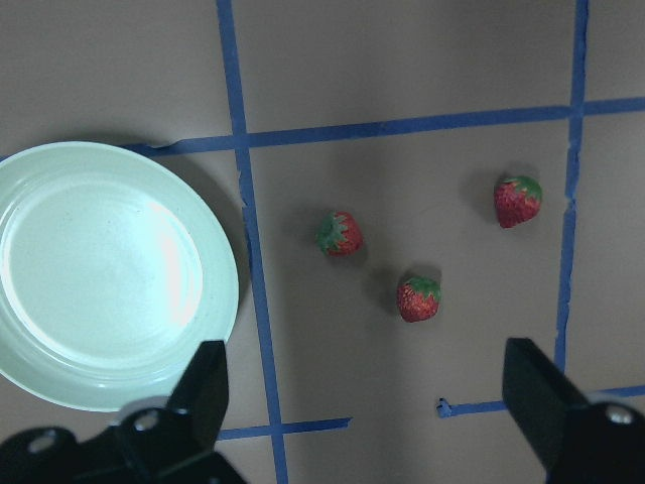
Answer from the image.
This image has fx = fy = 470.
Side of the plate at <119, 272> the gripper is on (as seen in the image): right
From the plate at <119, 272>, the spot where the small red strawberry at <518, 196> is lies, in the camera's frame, 28 cm to the right, 5 cm up and 2 cm back.
